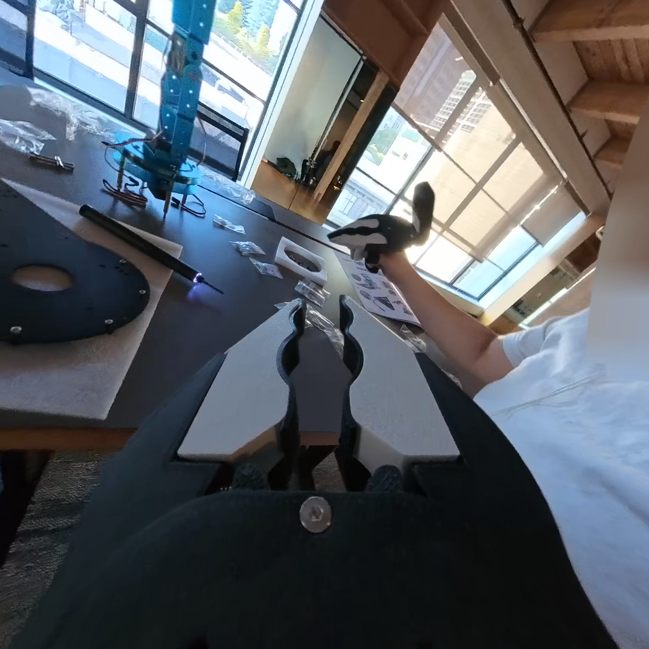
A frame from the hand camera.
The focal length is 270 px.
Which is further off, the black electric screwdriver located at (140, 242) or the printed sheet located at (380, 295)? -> the printed sheet
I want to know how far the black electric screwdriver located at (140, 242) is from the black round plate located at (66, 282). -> 10.5cm
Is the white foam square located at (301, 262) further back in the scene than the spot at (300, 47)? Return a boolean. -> false
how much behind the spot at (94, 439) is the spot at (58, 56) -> 220.8cm
